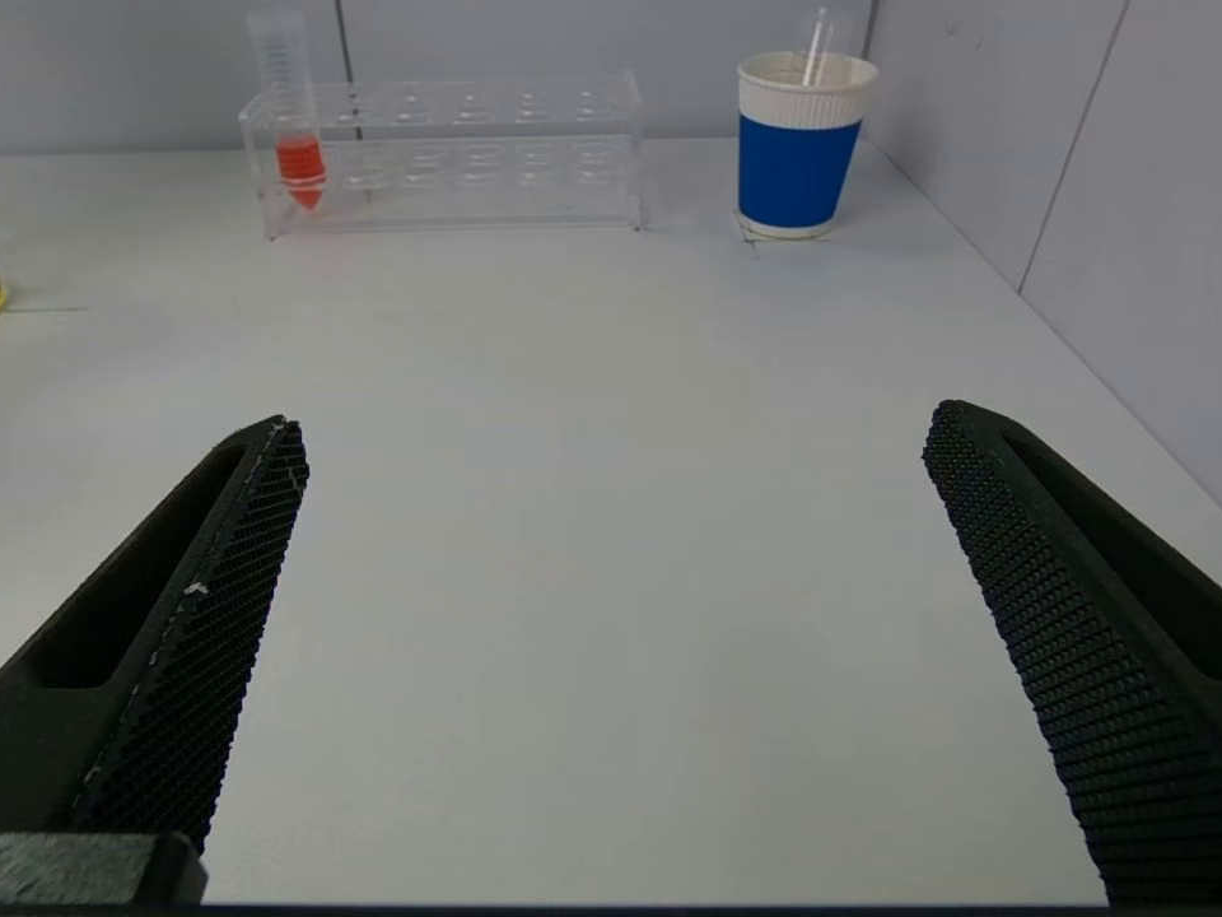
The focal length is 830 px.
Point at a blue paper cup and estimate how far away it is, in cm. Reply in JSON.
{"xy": [797, 119], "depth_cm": 45.0}
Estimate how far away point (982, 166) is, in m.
0.479
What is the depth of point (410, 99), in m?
0.650
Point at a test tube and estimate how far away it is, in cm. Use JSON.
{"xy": [288, 122], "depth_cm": 49.7}
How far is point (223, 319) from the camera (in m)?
0.443
